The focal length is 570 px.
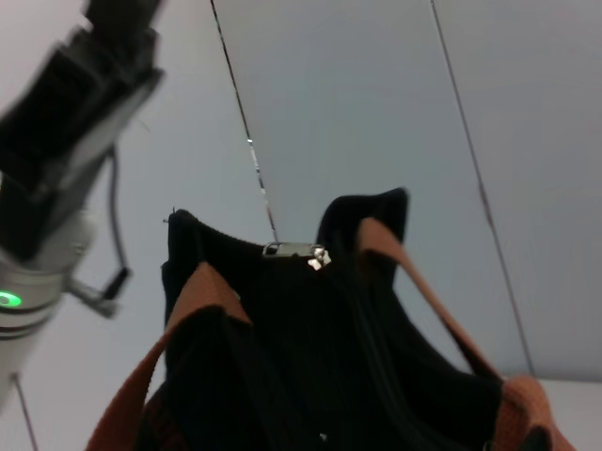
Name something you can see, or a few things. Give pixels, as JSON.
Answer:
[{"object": "bag", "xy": [282, 330]}]

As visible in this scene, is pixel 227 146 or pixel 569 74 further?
pixel 227 146

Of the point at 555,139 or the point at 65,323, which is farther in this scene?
the point at 65,323

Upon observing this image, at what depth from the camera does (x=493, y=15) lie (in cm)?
46.2

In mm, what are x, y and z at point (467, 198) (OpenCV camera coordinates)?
(152, -27, 542)

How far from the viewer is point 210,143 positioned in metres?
0.75

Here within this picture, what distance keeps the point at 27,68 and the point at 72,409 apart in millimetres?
384

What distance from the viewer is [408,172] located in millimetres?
583

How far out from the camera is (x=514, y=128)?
0.48 metres

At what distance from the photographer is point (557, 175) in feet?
1.54

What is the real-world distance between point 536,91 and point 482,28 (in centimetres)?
7.0

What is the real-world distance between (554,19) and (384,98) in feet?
0.60

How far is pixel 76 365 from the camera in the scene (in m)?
0.65

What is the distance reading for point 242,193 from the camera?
0.77 meters

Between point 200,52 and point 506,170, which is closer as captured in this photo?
point 506,170

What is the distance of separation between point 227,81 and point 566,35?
0.45m

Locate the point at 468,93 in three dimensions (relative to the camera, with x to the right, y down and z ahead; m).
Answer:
(0.141, -0.117, 0.502)

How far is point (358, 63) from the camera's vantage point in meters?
0.58
